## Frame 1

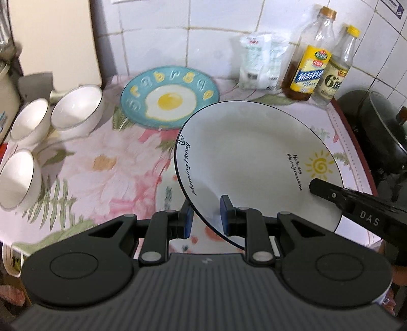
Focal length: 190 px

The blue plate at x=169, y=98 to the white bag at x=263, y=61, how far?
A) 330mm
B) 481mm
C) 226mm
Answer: C
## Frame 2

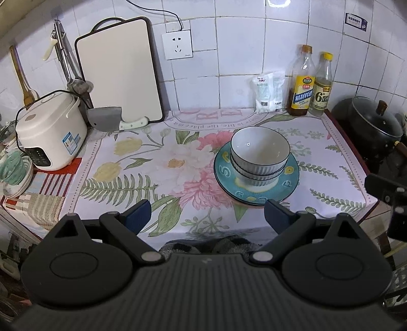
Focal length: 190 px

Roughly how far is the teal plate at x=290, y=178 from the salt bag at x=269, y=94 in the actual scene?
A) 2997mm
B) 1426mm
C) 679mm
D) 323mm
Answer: D
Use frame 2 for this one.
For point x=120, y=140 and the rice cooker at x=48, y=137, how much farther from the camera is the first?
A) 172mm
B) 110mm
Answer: A
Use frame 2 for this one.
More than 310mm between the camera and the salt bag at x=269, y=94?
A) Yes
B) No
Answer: A
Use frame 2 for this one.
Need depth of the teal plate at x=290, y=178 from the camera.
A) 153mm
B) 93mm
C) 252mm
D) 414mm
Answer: D
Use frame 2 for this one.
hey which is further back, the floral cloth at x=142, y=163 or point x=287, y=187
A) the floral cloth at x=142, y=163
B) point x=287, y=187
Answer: A
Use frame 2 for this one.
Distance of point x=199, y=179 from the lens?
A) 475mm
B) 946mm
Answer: A
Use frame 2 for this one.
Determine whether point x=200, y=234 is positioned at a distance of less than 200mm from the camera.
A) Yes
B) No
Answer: B
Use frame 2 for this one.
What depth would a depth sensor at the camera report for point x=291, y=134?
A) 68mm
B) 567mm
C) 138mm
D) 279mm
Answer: B
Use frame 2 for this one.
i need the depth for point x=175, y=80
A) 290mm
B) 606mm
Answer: B
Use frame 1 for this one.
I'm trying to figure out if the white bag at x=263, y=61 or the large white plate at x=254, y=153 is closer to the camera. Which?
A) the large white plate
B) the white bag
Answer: A
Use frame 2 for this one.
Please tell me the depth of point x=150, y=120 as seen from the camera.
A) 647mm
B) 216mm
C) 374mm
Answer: A
